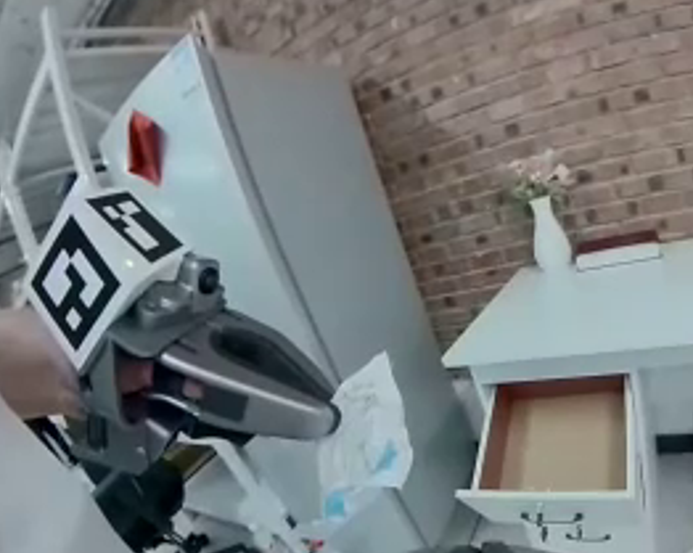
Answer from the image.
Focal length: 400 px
The estimated depth of the spot at pixel (408, 493) from the camera is 1143 millimetres.
The z-distance from the camera to the spot at pixel (429, 289) is 1476 millimetres.
Measured from the camera, the spot at pixel (525, 149) is 1128 millimetres away.
